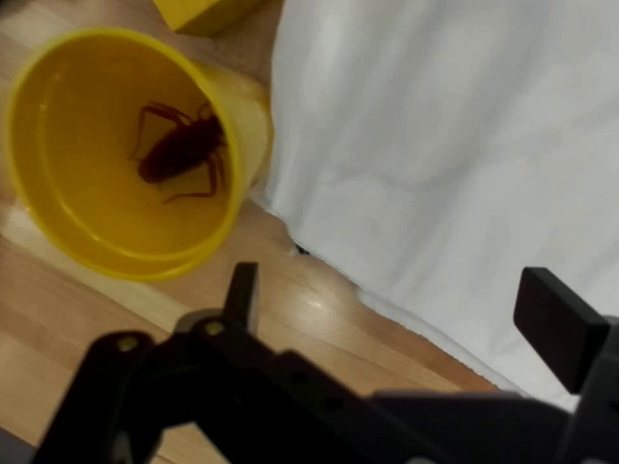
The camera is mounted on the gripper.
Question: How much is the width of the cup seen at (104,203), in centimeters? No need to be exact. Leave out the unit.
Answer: 9

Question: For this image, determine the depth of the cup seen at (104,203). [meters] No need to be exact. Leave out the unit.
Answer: 0.21

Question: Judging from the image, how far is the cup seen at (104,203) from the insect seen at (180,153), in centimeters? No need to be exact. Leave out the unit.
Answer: 5

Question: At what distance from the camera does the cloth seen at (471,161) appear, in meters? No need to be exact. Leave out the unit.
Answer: 0.26

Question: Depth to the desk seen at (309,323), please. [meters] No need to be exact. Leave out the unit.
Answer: 0.32

